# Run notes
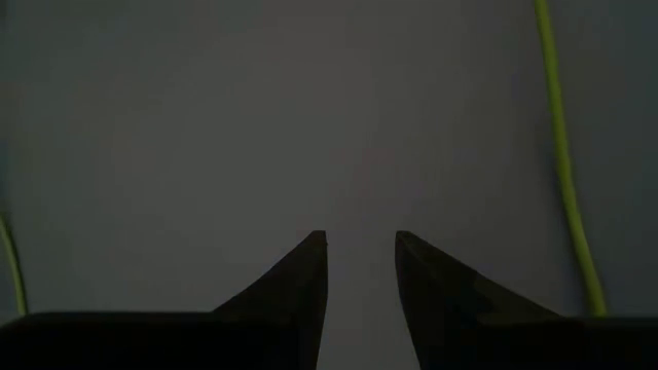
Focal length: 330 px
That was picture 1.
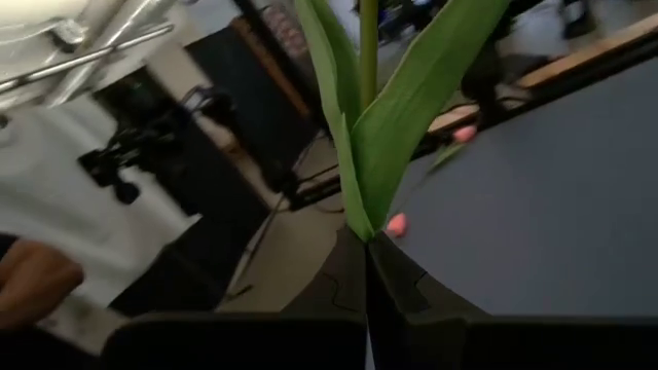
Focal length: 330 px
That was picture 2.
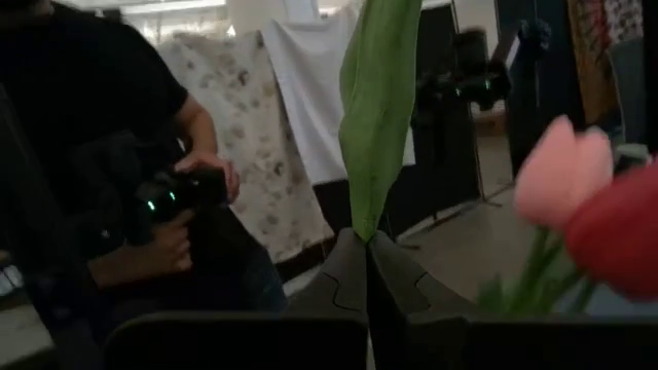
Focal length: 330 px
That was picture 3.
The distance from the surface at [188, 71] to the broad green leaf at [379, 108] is 209.1 centimetres.
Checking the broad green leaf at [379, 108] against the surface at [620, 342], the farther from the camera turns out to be the broad green leaf at [379, 108].
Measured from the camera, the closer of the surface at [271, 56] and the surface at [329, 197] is the surface at [271, 56].
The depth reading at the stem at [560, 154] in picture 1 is 12.6 centimetres.
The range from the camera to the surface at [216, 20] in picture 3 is 289.6 centimetres.
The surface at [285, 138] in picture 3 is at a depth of 218.1 centimetres.
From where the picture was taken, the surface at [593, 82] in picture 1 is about 12.4 centimetres away.
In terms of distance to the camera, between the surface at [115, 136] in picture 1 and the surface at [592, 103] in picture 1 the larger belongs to the surface at [115, 136] in picture 1.
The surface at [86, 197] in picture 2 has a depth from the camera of 197.0 centimetres.
